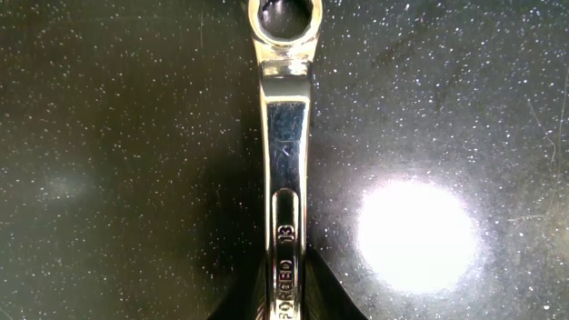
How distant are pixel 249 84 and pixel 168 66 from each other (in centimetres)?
2.7

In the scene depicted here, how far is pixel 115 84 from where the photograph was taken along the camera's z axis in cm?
9.7

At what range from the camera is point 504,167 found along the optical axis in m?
0.10

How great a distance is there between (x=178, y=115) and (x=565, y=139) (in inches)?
5.09

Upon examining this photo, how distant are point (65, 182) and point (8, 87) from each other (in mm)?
37

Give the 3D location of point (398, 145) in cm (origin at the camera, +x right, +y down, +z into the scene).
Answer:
(3.8, -0.5, 9.9)

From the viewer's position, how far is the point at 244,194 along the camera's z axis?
0.10 meters

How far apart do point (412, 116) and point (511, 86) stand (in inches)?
1.33

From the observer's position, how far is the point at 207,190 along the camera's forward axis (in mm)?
99

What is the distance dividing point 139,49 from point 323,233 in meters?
0.09

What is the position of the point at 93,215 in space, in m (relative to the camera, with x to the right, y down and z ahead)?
(-0.066, 0.019, 0.100)

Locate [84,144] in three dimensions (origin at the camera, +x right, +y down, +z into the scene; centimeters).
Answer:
(-6.8, -0.5, 9.8)

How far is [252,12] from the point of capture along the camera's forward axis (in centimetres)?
9.2

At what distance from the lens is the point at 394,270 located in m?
0.10

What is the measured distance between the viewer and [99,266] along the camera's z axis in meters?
0.10

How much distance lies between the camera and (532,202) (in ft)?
0.33

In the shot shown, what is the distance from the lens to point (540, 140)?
9.9 cm
